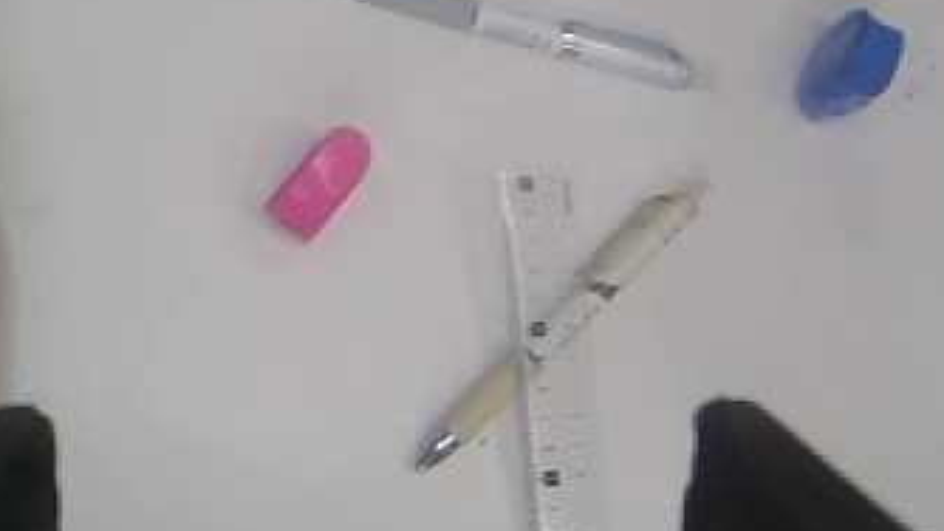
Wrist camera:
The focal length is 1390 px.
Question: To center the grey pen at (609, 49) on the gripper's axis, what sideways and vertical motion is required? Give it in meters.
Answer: 0.089 m right, 0.079 m down

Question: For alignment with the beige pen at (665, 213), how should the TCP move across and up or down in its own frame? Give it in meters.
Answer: 0.107 m right, 0.129 m down

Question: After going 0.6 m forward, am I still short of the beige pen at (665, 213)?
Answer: no

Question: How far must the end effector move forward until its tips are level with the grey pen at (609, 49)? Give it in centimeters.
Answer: 38.0 cm

